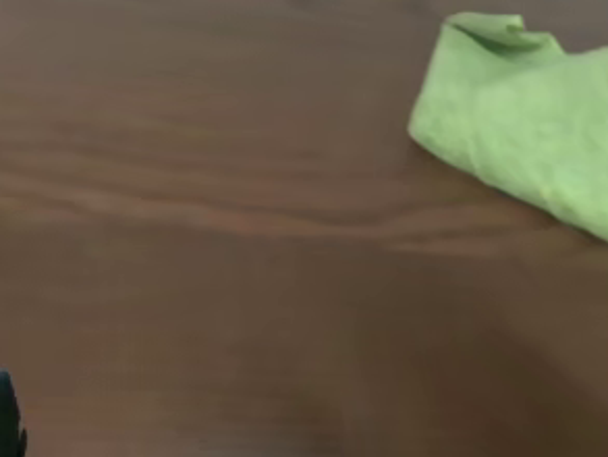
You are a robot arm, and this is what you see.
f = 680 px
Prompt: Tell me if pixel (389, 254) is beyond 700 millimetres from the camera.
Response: no

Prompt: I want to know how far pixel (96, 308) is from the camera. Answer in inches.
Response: 12.0 inches

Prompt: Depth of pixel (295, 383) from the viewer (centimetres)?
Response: 28.7 centimetres

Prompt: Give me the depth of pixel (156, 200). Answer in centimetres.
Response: 35.2 centimetres

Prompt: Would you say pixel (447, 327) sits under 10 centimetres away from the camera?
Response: no

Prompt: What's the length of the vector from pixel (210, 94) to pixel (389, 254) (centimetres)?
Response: 16.1 centimetres

